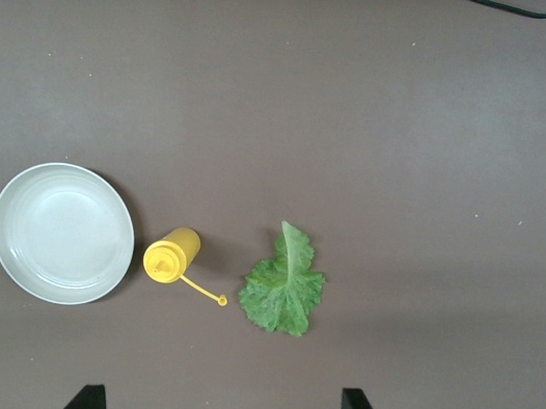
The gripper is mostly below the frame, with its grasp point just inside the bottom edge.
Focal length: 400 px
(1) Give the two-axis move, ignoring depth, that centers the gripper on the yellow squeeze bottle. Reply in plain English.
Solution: Go 7.9 cm to the left and 2.0 cm up.
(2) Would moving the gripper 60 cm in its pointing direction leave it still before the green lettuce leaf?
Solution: no
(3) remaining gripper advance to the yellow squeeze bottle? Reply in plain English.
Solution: Looks like 26.7 cm.
